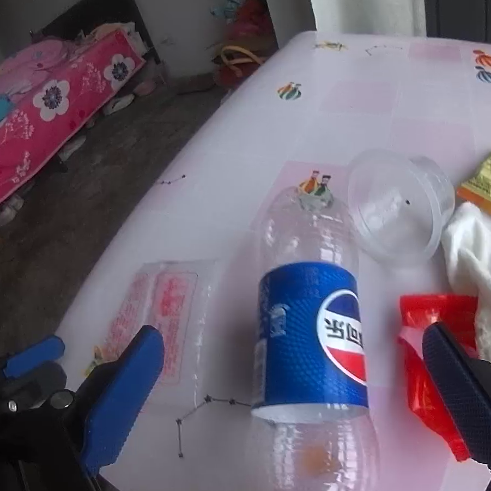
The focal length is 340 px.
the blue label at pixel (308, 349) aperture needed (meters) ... 0.053
